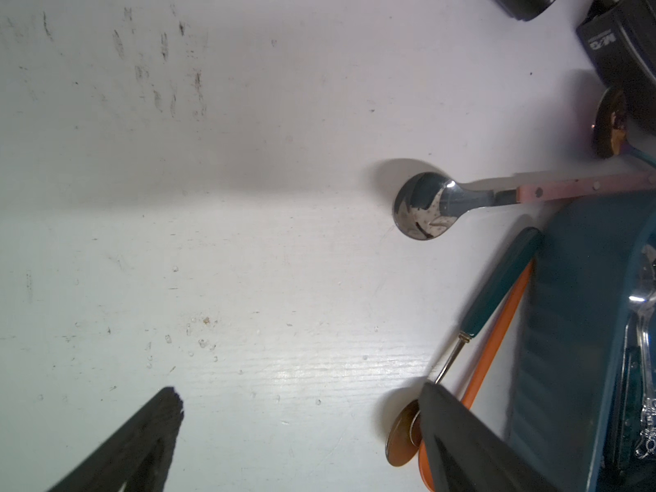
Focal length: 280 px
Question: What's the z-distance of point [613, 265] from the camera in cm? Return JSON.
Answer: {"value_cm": 16.3}

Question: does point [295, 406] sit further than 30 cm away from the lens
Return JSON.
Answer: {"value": false}

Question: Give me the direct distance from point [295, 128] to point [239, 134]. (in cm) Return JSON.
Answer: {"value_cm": 3.5}

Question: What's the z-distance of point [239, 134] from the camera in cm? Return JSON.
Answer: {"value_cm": 16.6}

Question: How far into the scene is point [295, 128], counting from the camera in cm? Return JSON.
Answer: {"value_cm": 17.2}

